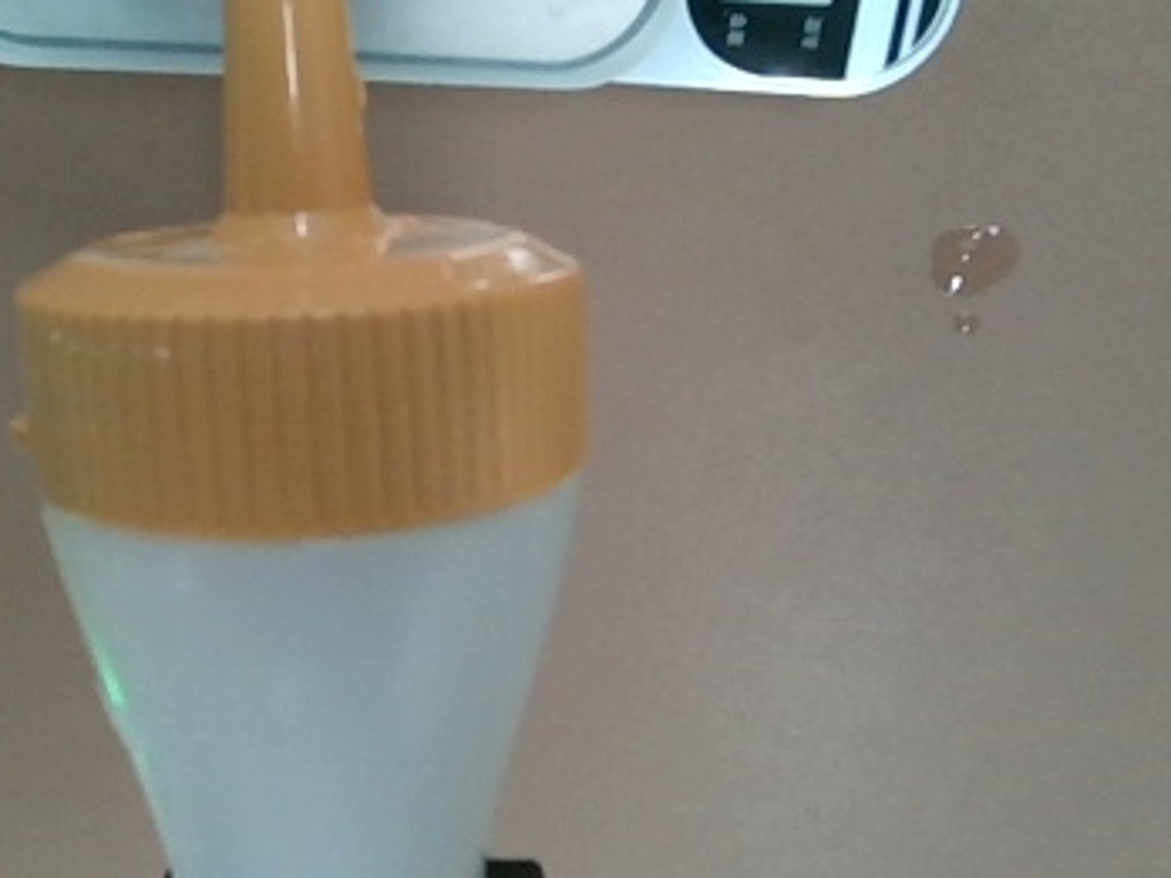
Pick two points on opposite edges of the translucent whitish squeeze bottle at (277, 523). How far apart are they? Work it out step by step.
Actual size ≈ 4.7 cm
Opposite edges: (48, 523), (566, 523)
Size in pixels = 566 − 48 = 518 px
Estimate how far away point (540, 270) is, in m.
0.187
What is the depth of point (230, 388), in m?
0.103
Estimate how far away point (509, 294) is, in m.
0.107
